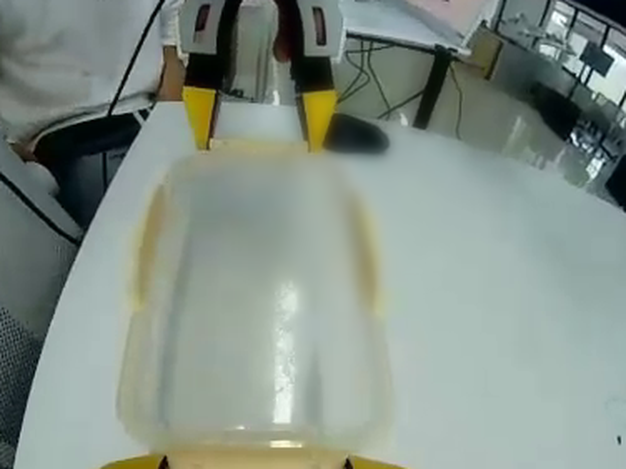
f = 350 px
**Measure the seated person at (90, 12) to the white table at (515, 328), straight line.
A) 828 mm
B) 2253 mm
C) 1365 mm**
A

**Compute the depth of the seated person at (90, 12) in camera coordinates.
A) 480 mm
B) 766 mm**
A

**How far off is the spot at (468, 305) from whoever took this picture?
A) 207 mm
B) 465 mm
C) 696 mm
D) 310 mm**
D

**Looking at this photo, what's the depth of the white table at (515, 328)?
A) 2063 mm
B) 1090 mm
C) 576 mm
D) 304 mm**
D

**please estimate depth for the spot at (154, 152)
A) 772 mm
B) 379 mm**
B

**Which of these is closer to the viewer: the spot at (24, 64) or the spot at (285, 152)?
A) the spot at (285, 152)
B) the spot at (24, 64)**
A

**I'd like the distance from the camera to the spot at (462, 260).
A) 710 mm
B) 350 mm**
B

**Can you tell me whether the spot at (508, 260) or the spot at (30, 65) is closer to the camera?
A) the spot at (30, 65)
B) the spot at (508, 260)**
B

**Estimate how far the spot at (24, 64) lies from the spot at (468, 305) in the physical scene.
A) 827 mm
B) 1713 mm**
A

